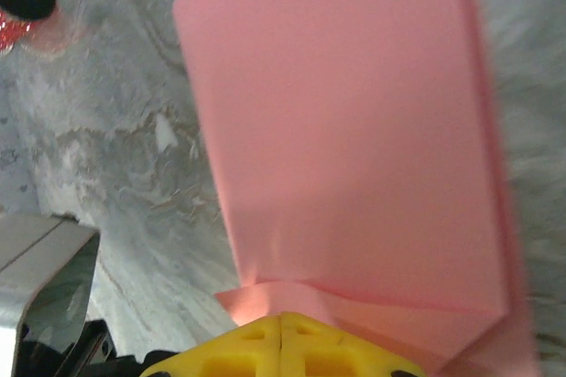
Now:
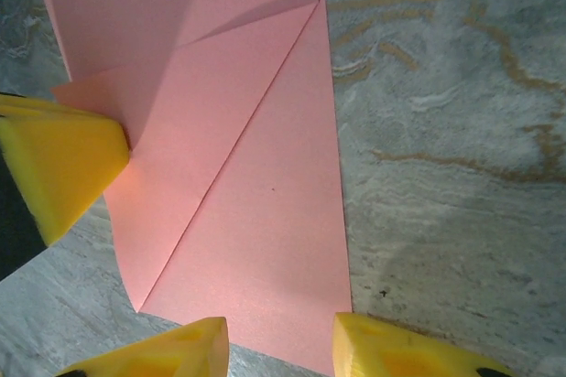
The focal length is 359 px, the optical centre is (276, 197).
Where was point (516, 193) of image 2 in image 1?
out of view
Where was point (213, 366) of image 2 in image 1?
on the gripper
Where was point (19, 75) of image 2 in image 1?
[183, 231]
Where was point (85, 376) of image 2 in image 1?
on the gripper
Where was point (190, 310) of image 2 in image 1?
out of view
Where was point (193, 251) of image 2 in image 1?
out of view
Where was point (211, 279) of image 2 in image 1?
out of view
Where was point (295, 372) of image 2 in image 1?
out of view
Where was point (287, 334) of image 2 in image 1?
out of view
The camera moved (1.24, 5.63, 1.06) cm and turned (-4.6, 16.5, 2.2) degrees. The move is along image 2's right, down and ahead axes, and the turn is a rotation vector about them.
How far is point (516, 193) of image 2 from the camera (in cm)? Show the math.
In image 1: out of view, so can't triangulate
Estimated depth ≈ 6.5 cm
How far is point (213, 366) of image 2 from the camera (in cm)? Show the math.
In image 1: it moves with the camera, so can't triangulate
Estimated depth ≈ 7.5 cm
